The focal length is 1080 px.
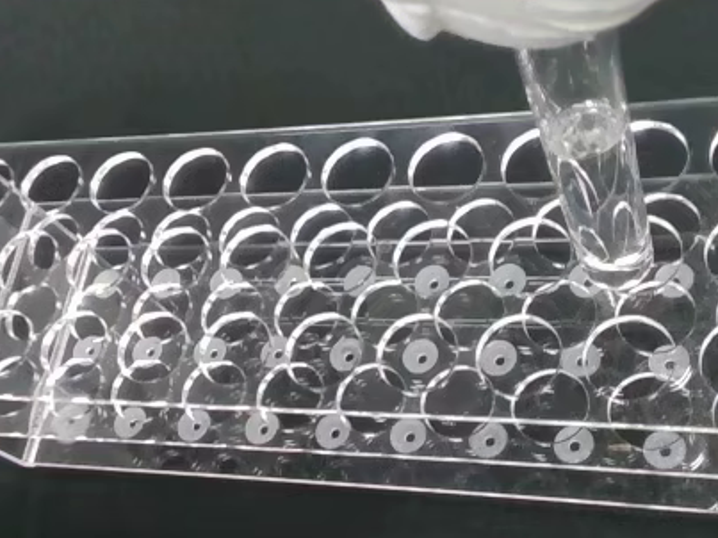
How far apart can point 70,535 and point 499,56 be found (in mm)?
207

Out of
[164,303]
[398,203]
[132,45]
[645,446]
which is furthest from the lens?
[132,45]

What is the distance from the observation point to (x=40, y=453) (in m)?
0.359

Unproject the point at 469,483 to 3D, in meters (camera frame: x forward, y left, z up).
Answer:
(0.301, -0.031, -0.060)

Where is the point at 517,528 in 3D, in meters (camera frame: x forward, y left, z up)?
(0.292, -0.043, -0.070)

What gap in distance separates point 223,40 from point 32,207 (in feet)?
0.417

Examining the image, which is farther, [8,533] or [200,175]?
[8,533]

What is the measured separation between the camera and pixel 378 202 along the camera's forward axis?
0.320 metres

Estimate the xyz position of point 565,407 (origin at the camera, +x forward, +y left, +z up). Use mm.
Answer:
(292, -56, -37)

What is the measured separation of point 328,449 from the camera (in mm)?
320

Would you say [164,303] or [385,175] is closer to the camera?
[385,175]

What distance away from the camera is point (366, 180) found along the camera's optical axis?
31.5 cm

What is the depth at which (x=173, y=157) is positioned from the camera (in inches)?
11.94

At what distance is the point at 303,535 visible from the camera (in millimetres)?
313

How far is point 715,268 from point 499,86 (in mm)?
102

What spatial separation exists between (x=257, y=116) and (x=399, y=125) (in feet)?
0.406

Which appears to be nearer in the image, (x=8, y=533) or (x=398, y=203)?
(x=398, y=203)

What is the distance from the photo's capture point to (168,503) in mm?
334

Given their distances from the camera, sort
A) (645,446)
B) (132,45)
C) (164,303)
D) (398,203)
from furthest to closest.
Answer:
1. (132,45)
2. (164,303)
3. (398,203)
4. (645,446)

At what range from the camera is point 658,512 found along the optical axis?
0.281 metres

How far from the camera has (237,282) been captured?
1.118ft

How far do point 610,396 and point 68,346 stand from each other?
0.544 ft

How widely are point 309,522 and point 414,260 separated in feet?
0.277
